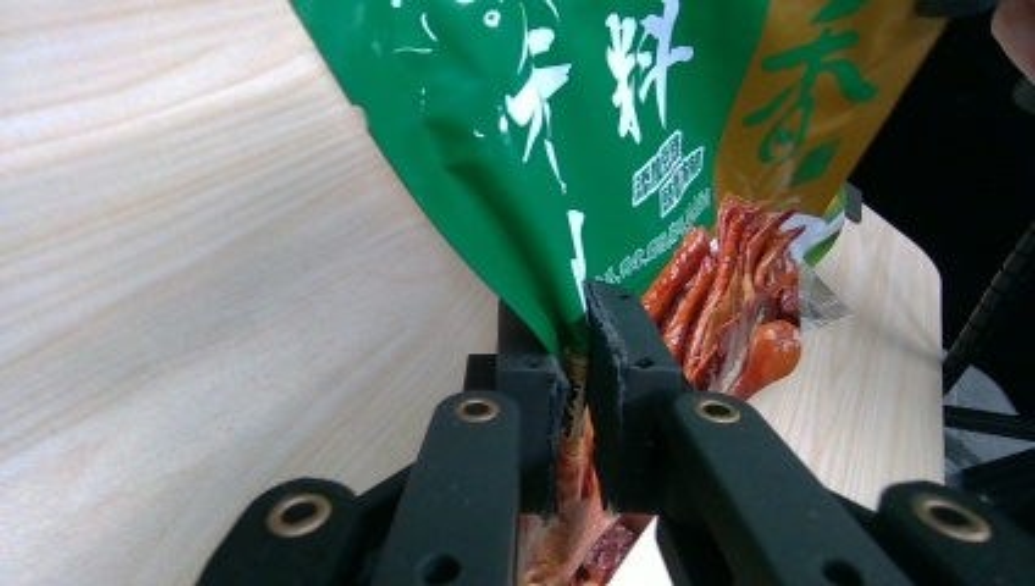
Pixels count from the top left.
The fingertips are 7.3cm off the tabletop.
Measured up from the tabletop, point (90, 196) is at 0.0cm.
